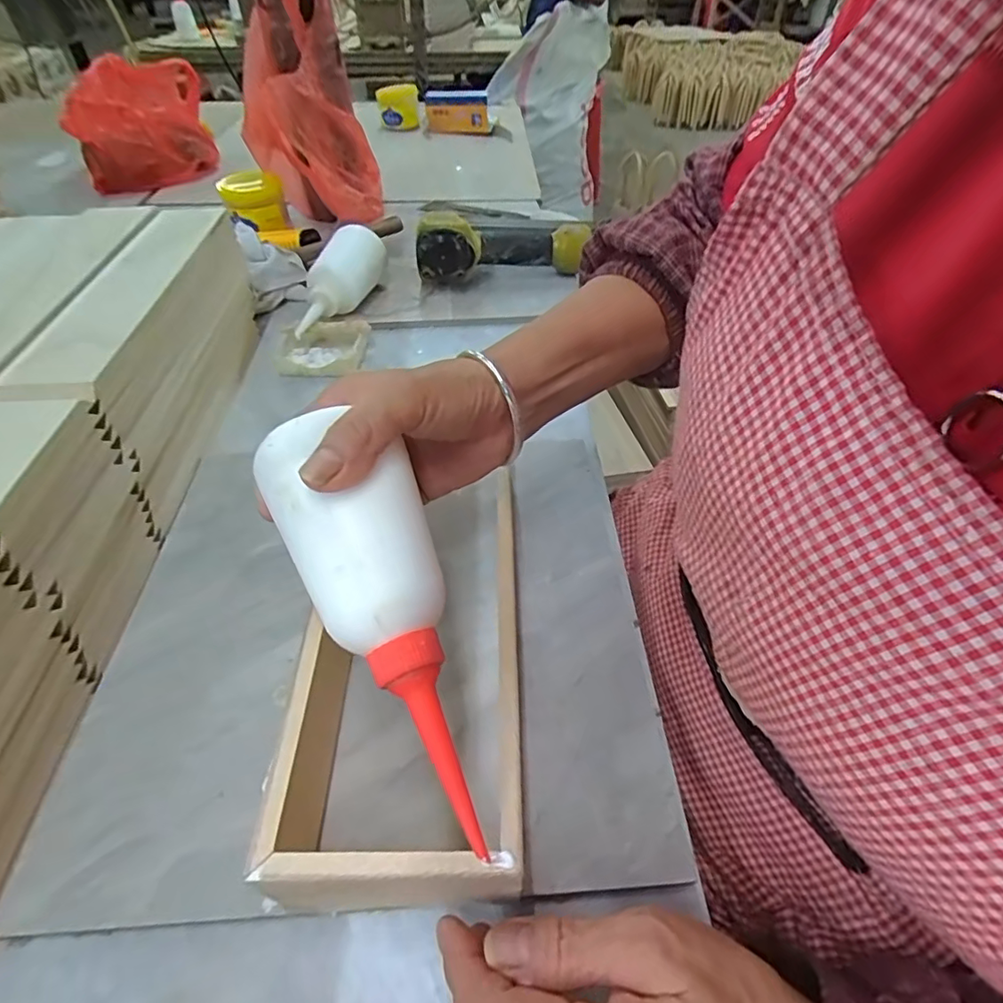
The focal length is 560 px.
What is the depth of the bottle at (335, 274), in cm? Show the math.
Edge pixels: (372, 231), (298, 338)
True size ≈ 13.5 cm
Size in the image = √((372 - 298)² + (338 - 231)²) = 130 px
Depth = focal length × true size / size in the image = 560 × 13.5 / 130 = 58.2 cm
